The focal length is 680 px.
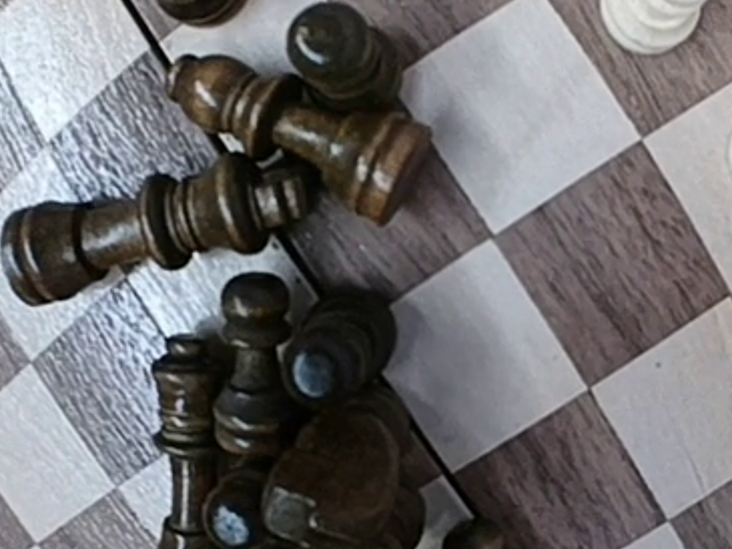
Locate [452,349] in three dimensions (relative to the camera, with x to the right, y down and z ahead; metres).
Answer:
(0.014, 0.012, 0.112)

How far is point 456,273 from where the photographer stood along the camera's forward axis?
4.35 inches

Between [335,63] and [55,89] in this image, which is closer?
[335,63]

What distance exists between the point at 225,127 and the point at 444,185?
0.118 feet

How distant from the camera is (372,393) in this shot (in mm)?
107

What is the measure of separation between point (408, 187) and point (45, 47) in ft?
0.251

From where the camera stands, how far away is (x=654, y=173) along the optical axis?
10.4 centimetres

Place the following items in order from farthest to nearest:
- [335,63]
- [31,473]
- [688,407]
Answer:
[31,473] > [688,407] > [335,63]

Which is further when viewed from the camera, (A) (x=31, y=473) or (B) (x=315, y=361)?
(A) (x=31, y=473)

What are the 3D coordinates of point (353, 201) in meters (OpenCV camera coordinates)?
(-0.002, -0.011, 0.098)

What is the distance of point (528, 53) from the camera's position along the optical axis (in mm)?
105

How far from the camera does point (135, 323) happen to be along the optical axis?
121 millimetres

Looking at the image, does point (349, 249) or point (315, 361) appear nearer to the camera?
point (315, 361)

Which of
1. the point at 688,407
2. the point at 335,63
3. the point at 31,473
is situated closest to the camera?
the point at 335,63

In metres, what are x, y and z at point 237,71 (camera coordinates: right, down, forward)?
(-0.020, -0.031, 0.101)

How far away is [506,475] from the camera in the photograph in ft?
0.371

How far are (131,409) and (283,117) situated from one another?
0.063 meters

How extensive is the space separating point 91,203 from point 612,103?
88 mm

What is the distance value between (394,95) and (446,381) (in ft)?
0.157

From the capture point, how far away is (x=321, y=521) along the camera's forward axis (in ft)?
0.258

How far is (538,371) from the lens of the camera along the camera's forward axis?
110mm

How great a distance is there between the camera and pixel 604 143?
105mm

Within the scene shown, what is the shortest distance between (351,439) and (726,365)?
66mm
